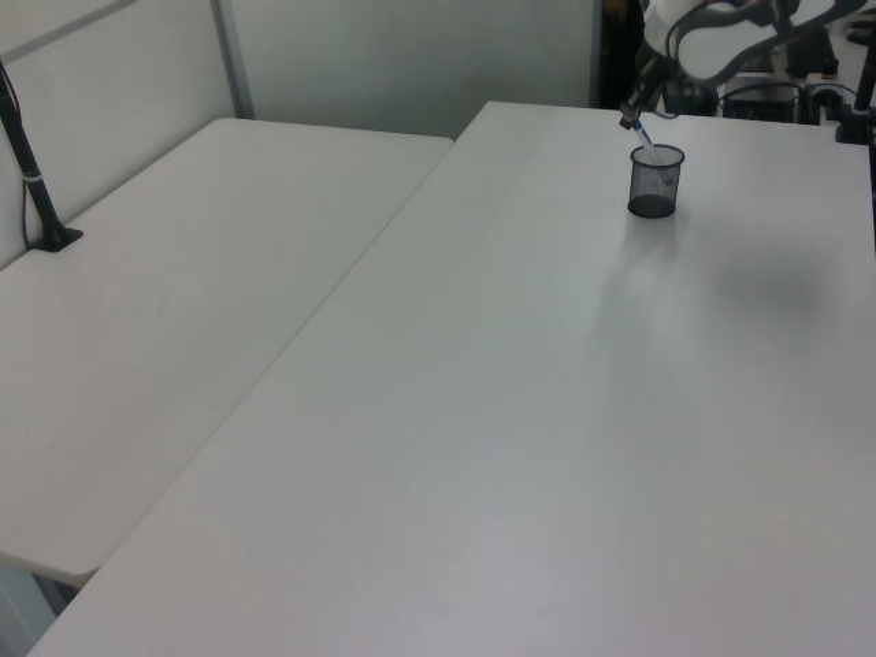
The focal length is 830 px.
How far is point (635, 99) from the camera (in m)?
1.295
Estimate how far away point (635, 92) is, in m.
1.293
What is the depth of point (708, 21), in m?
1.057
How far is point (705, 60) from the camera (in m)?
1.075
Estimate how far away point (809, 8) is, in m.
0.970
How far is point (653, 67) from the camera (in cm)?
125.5
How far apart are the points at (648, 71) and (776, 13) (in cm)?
28.4
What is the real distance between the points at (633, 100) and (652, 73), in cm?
5.0
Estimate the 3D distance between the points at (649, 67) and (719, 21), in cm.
21.5
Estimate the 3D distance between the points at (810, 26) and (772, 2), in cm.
5.4
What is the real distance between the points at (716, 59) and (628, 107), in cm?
24.4
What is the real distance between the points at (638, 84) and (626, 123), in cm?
9.6
